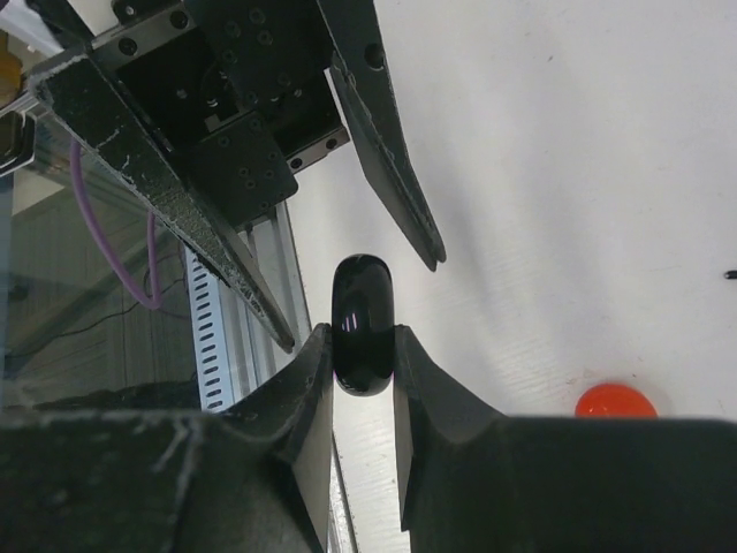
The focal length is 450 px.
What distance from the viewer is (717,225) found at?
0.31m

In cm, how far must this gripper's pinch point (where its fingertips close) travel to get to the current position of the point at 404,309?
22.8

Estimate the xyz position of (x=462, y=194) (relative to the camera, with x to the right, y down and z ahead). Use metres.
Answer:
(0.079, -0.073, 0.383)

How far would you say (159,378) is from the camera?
462 mm

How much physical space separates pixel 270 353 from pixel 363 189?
0.574ft

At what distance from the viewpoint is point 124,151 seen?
14.9 cm

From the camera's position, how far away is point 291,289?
1.387 feet

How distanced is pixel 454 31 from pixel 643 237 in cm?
26.0

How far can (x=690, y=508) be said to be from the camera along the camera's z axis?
3.0cm

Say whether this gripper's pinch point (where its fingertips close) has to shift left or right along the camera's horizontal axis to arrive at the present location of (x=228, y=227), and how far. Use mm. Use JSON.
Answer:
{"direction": "left", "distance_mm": 56}

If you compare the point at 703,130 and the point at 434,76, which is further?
the point at 434,76

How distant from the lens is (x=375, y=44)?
15.9cm

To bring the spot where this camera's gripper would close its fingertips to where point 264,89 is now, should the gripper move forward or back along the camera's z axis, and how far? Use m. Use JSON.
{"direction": "forward", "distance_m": 0.026}

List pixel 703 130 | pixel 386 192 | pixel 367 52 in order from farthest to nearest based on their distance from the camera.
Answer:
pixel 703 130
pixel 386 192
pixel 367 52

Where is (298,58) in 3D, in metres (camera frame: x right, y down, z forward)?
(-0.028, -0.087, 0.174)

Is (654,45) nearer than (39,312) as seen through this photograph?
Yes

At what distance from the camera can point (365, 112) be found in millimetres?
163

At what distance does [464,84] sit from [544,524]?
1.416 feet

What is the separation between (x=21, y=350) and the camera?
1.818 feet

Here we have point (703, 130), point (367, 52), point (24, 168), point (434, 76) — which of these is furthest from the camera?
point (24, 168)

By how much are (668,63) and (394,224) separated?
249 mm

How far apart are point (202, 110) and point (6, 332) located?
0.57m

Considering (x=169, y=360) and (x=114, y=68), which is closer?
(x=114, y=68)

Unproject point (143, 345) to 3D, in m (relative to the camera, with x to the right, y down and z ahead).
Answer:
(-0.246, 0.071, 0.483)

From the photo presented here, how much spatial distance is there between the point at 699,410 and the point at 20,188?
82.8 centimetres

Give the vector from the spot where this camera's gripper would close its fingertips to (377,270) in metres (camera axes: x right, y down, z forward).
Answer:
(0.004, -0.021, -0.003)

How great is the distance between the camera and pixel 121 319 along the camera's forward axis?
0.51m
